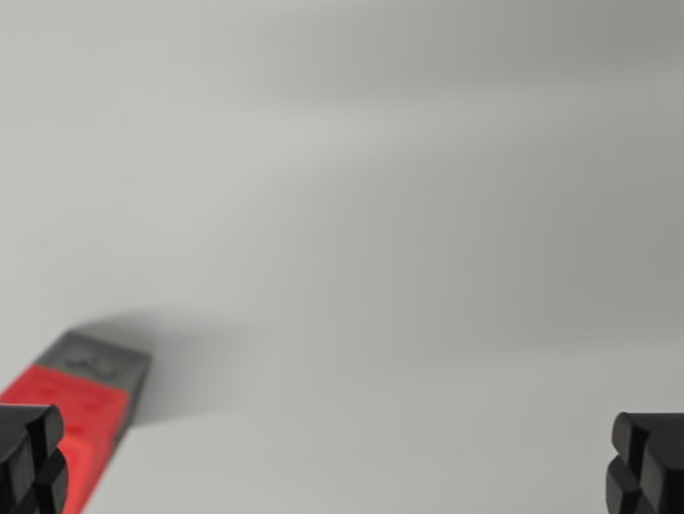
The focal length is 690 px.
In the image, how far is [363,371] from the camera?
0.431 m

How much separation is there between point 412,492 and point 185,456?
14.9cm

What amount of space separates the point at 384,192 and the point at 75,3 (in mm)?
198

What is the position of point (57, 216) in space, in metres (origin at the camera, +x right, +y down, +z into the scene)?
(-0.166, -0.024, 0.407)

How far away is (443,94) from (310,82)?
0.247 ft

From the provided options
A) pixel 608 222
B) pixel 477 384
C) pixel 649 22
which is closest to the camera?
pixel 649 22

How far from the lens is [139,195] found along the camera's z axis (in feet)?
1.322

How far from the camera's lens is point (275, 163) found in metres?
0.397

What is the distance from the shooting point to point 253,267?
41.4cm

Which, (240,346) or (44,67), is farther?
(240,346)

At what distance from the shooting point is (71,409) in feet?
1.148

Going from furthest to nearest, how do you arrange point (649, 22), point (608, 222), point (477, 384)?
1. point (477, 384)
2. point (608, 222)
3. point (649, 22)

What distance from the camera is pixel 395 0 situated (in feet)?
1.223

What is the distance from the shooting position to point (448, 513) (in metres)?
0.457

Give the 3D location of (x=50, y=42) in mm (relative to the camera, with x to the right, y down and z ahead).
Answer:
(-160, -118, 381)

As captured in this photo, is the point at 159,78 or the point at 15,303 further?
the point at 15,303

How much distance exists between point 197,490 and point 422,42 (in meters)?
0.313

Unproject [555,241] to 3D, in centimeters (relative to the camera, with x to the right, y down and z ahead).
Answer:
(12.7, -0.9, 40.7)

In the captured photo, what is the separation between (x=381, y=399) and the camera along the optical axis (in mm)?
436

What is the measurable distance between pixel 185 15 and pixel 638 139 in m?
0.262

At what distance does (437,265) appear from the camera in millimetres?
412

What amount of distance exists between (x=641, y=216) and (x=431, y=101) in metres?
0.141

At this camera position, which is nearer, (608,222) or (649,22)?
(649,22)
